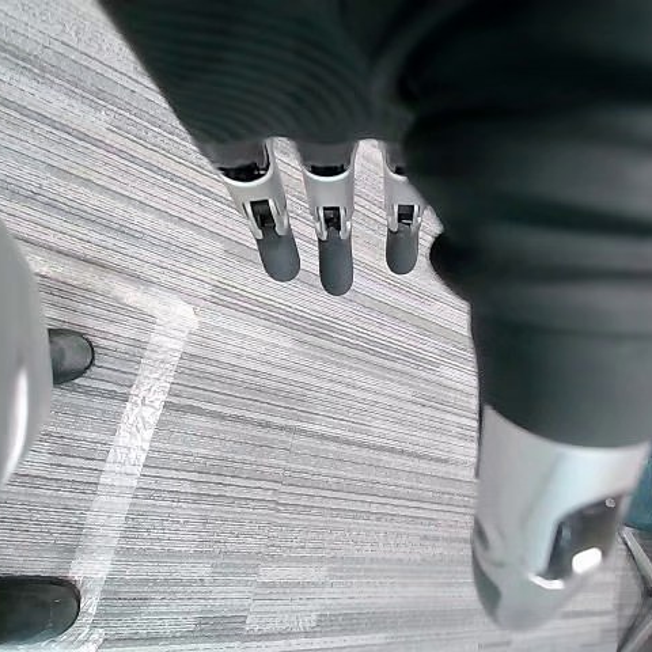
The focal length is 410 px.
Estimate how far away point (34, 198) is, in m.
0.45
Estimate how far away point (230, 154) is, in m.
0.10
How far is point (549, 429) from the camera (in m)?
0.07
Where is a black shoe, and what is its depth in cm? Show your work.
Position in the image: (72, 352)
Endpoints: (69, 331), (75, 378)
Span in the image = √((75 − 69)² + (378 − 331)²) = 47 px
True span ≈ 5.3 cm
Depth = focal length × true span ÷ span in the image = 410 × 5.3 ÷ 47 = 46.2 cm
